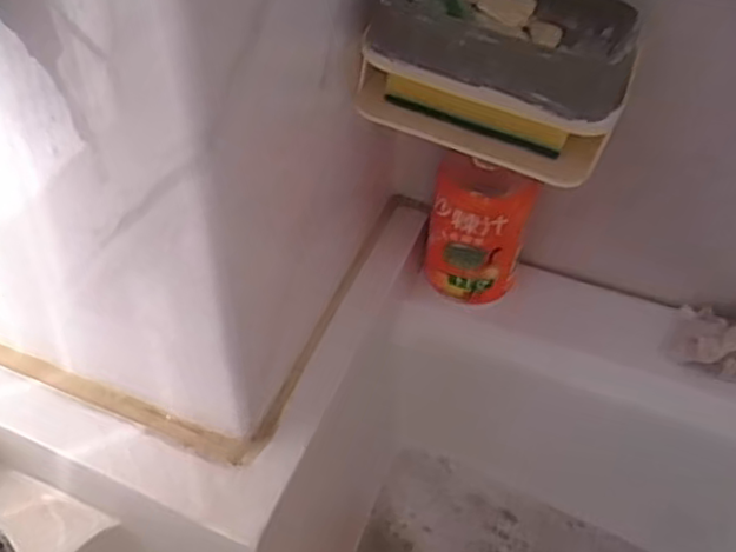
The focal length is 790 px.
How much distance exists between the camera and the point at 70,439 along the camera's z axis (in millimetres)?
452

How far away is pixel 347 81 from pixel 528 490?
339 millimetres

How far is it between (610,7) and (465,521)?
36.7 cm

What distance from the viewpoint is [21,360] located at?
48.8cm

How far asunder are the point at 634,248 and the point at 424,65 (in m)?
0.238

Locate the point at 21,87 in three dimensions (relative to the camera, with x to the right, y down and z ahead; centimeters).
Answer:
(-19.1, -10.4, 41.5)

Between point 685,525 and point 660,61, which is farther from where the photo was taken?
point 685,525

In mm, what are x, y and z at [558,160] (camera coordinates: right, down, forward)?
(95, -59, 409)

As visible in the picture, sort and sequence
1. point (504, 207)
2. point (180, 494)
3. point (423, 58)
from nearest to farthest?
1. point (423, 58)
2. point (180, 494)
3. point (504, 207)

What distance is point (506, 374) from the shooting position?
559 mm

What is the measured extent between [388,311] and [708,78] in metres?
0.234

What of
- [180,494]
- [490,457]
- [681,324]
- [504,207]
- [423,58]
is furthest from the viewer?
[490,457]

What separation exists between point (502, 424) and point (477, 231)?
0.520ft

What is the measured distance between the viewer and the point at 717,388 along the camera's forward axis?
0.516m

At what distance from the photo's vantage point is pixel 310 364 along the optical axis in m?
0.489

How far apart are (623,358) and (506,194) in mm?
136

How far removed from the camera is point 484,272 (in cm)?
52.9

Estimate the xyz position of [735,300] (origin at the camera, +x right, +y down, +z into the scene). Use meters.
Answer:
(0.235, 0.015, 0.543)

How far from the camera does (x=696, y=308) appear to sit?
53.9 centimetres

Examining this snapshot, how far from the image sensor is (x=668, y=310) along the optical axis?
56.4 cm

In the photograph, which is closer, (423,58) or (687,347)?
(423,58)

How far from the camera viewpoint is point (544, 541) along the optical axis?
593 millimetres
